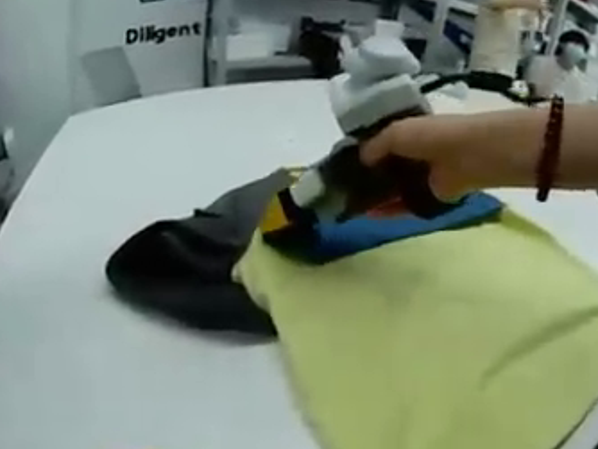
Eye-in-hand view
- the spot at pixel (400, 283) camera range: 32 centimetres.
- depth of the spot at pixel (110, 217): 43 centimetres.
- the spot at pixel (559, 247) depth estimate: 38 centimetres.
- the spot at pixel (149, 86) depth from viewpoint: 242 centimetres.
- the spot at pixel (169, 362) camera distance: 25 centimetres.
- measured distance the spot at pixel (400, 283) to the spot at pixel (471, 265): 8 centimetres.
- true distance the spot at pixel (559, 247) to the spot at pixel (169, 362): 43 centimetres.
- the spot at pixel (471, 265) camera range: 34 centimetres.
